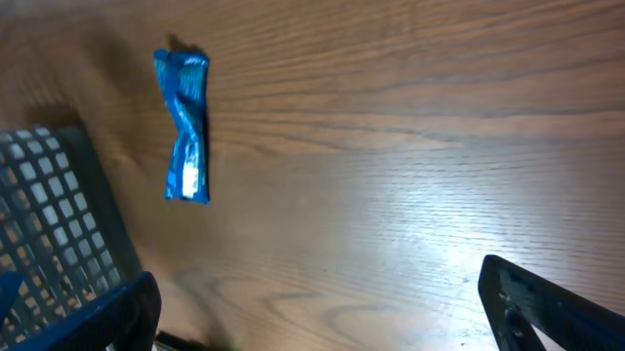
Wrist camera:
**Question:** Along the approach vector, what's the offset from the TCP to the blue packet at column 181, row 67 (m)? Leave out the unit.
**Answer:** 0.276

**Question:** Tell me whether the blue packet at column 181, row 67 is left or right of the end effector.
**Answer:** left

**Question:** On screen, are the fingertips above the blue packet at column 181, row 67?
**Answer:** no

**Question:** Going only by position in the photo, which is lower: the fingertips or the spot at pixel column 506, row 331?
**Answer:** the spot at pixel column 506, row 331

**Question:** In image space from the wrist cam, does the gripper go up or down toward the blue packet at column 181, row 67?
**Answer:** up

